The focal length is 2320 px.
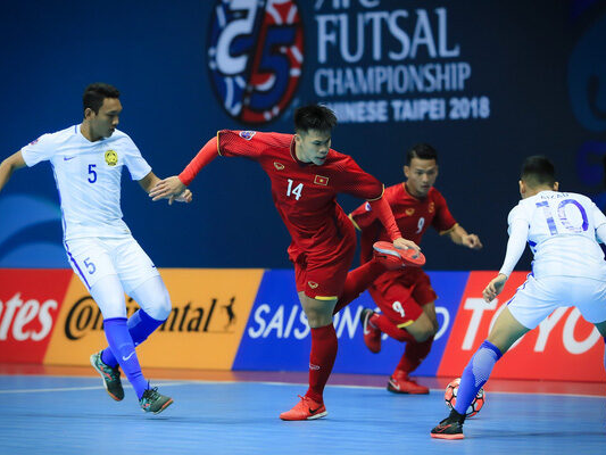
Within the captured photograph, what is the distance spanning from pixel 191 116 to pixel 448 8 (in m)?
5.16

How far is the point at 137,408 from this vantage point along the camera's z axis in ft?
57.7

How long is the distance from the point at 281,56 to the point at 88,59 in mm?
4351

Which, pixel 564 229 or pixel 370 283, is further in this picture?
pixel 370 283

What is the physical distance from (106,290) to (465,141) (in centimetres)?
1396

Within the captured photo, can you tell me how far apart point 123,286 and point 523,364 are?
7.08 m

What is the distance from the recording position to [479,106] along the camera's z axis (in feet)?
96.1

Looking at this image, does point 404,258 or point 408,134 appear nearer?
point 404,258

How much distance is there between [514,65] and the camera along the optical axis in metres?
29.0

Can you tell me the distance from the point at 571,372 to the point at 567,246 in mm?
8244

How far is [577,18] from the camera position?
28216mm

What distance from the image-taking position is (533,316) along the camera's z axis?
14218 mm

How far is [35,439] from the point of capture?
13.8 m

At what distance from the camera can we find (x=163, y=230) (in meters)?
34.1

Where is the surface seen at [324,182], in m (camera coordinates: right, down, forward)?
(0.15, -0.31, 15.98)

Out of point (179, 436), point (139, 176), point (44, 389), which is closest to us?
point (179, 436)

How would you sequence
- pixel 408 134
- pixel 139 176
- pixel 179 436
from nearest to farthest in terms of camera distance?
1. pixel 179 436
2. pixel 139 176
3. pixel 408 134

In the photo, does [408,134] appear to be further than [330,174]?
Yes

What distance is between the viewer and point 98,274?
1619 cm

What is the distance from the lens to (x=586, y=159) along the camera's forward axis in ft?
92.5

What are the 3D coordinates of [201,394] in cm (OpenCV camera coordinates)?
(-88, 144, 2006)

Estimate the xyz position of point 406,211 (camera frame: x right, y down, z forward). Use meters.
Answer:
(0.92, -0.15, 20.50)

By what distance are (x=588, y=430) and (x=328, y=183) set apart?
2531mm
